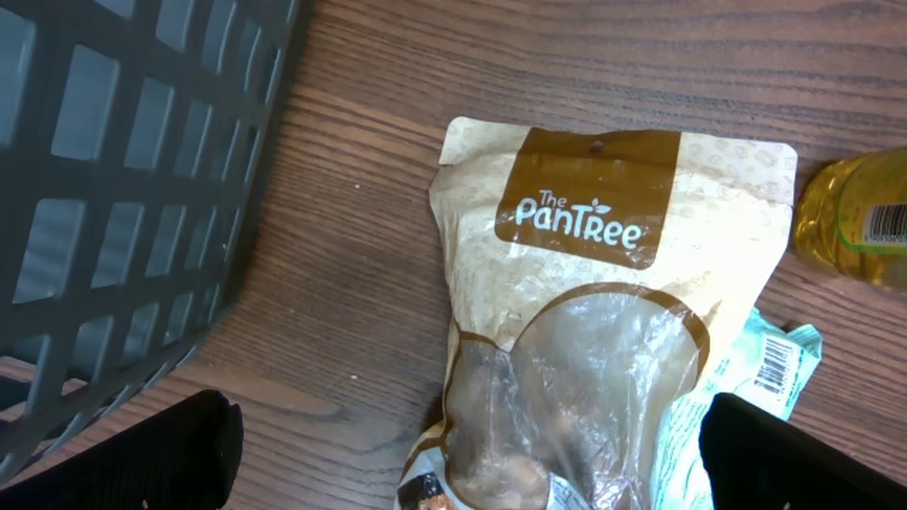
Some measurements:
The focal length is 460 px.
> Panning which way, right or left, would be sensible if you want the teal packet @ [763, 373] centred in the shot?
right
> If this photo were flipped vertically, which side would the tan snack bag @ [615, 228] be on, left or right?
right
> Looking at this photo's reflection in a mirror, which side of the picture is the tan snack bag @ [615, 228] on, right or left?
left
